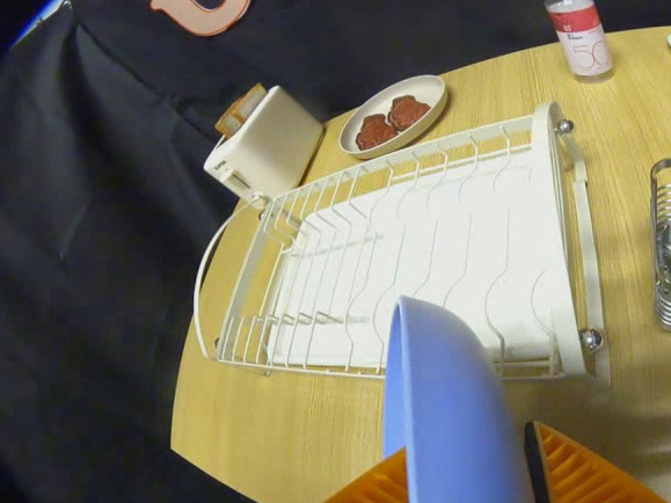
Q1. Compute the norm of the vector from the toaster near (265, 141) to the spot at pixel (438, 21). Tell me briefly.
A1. Roughly 0.375 m.

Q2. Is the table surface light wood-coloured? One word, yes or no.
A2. Yes

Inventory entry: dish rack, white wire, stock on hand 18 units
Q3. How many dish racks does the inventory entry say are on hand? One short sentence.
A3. The entry lists 18 units on hand.

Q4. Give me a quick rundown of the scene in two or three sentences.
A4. A wrist or gripper camera looks down at a light wood table with a white wire dish rack in the middle, and a blue item sits between orange fingers in the foreground. Behind the rack are a white toaster with bread in it, a plate with two dark reddish-brown pieces of food, and a clear bottle with a red and white label. Dark fabric hangs around the table.

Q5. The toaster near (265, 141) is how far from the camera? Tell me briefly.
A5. Maybe 0.598 m.

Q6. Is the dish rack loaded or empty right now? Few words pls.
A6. Empty

